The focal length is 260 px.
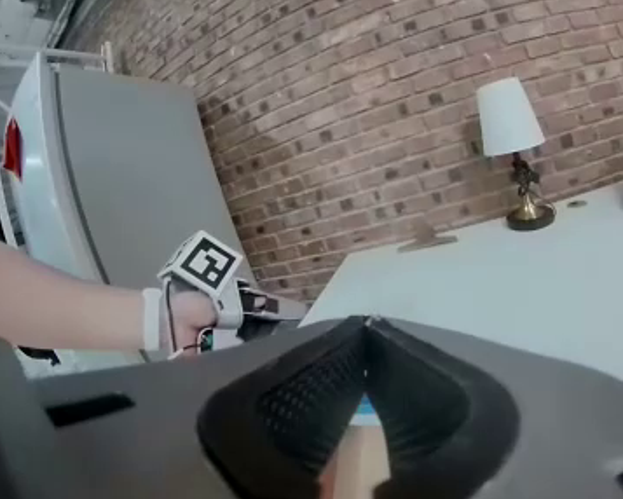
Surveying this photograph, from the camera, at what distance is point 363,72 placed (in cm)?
66.1

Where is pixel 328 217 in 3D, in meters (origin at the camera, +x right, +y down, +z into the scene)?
(0.058, -0.109, 0.899)

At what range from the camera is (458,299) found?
457 millimetres

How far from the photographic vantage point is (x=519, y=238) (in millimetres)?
521

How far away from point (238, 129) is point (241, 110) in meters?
0.072

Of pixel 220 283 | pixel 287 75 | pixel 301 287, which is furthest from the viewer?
pixel 301 287

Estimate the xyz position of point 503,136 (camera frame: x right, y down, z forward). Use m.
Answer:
(0.433, -0.242, 0.456)

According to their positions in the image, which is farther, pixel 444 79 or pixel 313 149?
pixel 313 149

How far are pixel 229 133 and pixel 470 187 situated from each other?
87.3 cm

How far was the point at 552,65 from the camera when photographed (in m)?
0.426

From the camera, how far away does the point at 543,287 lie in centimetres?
35.7

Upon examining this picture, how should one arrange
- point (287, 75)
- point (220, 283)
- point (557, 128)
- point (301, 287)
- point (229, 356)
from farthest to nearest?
1. point (301, 287)
2. point (287, 75)
3. point (557, 128)
4. point (220, 283)
5. point (229, 356)

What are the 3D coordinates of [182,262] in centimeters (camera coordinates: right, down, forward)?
(-14.9, 1.9, 30.5)

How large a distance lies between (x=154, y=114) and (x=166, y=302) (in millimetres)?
696

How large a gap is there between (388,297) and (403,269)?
0.391 feet

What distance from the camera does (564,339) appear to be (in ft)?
0.844

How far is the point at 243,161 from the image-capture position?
0.951 metres

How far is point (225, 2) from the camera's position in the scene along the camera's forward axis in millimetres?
730

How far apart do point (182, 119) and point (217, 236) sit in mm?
415

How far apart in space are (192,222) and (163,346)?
60.1cm

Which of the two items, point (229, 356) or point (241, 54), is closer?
point (229, 356)

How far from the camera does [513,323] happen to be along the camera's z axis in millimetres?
336
